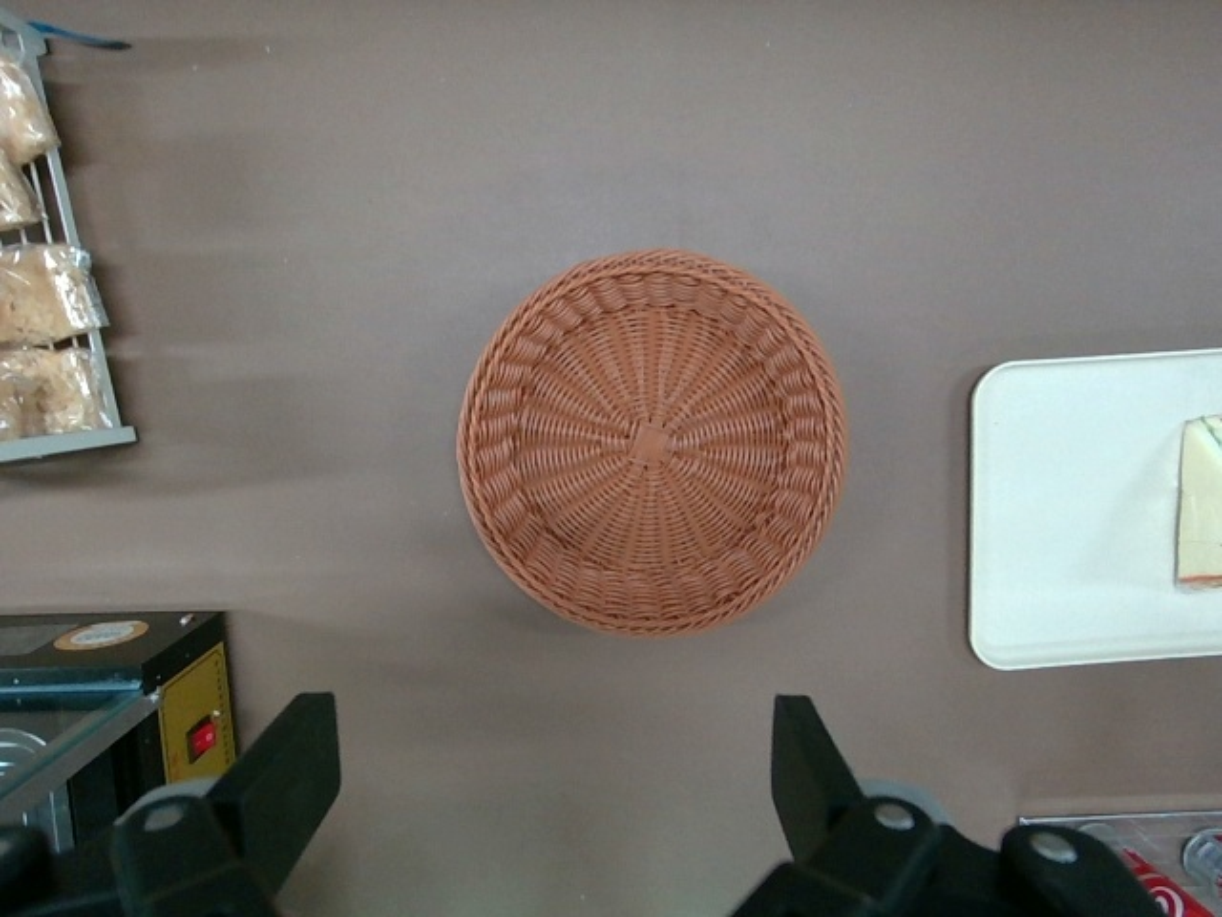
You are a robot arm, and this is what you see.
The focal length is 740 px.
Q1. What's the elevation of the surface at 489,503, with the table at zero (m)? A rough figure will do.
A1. 0.05m

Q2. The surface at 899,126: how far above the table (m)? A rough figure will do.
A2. 0.00m

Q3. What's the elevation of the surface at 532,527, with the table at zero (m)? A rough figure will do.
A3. 0.02m

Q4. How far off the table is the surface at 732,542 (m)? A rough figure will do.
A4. 0.02m

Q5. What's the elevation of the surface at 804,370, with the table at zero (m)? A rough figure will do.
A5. 0.05m

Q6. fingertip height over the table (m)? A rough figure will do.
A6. 0.46m

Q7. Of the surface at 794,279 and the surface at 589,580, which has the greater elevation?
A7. the surface at 589,580

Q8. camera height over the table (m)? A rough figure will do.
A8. 0.61m

